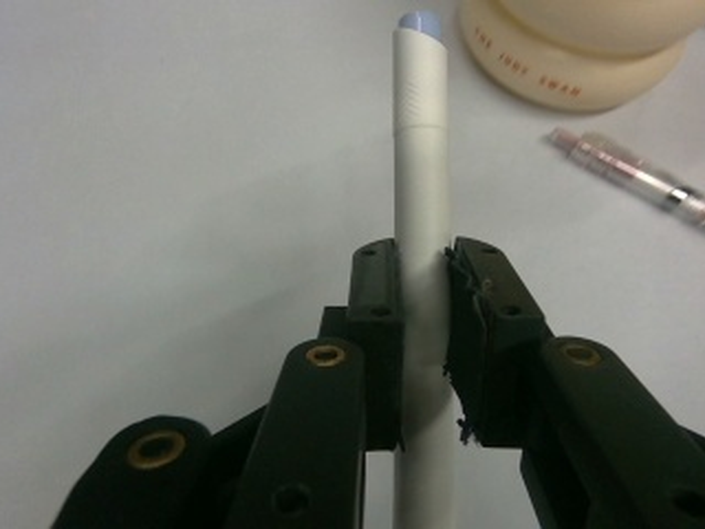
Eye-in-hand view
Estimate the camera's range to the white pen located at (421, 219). Around 101 mm.
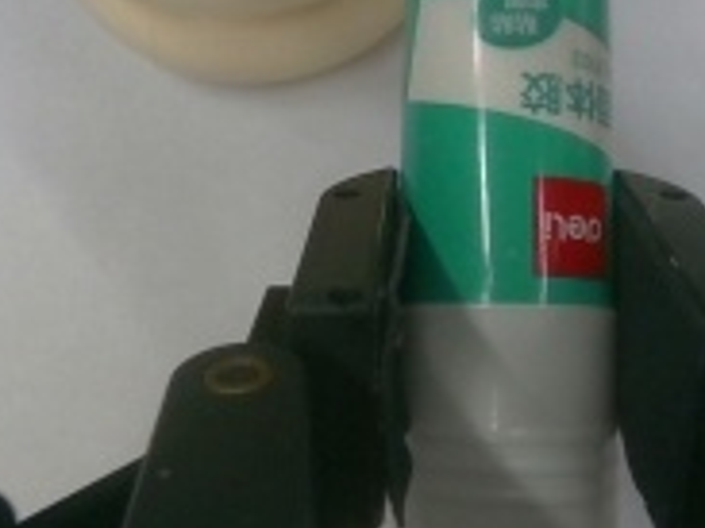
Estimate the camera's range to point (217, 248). Around 210 mm.
